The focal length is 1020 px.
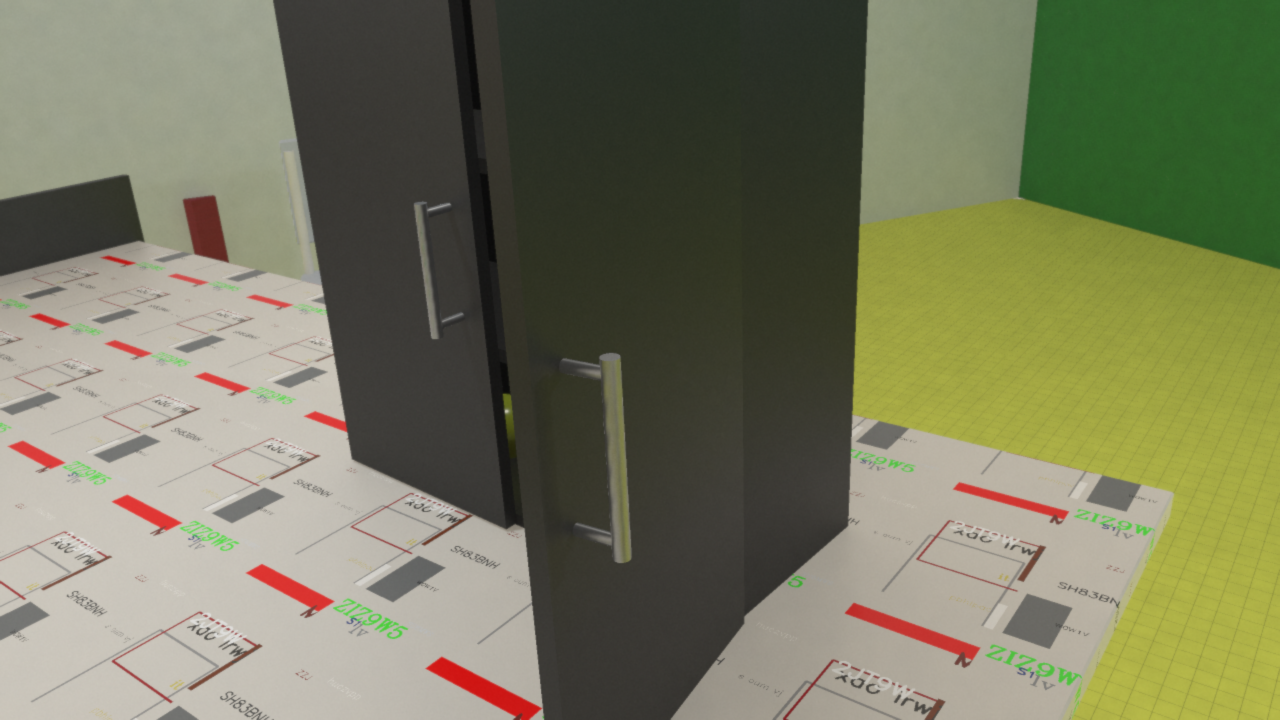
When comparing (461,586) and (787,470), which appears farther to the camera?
(461,586)

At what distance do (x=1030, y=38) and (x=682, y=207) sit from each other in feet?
16.335

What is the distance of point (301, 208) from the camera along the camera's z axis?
2.937m

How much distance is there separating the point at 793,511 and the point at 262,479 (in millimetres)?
594

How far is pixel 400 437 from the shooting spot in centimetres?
106.3

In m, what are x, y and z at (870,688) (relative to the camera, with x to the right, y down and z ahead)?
(0.173, 0.247, 0.766)

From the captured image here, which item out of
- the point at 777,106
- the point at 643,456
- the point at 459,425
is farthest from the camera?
the point at 459,425

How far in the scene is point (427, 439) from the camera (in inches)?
40.59

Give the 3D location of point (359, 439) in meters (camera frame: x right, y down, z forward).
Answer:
(-0.308, 0.087, 1.119)

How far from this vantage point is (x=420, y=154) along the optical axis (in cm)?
89.1

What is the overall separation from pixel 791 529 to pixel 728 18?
0.442 meters

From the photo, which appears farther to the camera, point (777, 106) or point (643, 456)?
point (777, 106)

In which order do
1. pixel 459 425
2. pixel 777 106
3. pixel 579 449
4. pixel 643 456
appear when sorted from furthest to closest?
pixel 459 425 > pixel 777 106 > pixel 643 456 > pixel 579 449

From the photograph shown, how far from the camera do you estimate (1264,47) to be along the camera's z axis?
12.948 feet

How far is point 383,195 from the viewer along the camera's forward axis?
0.946 meters

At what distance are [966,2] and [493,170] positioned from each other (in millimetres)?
4848

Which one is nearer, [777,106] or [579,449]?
[579,449]

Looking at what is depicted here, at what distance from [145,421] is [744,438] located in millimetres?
846

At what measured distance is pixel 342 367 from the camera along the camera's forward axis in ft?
3.586

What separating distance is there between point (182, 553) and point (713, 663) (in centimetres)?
53.5

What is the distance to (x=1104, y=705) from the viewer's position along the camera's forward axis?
1861 millimetres

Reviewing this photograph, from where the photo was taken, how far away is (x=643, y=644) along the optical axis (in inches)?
26.86

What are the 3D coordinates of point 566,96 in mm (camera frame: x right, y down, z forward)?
(-37, -131, 508)
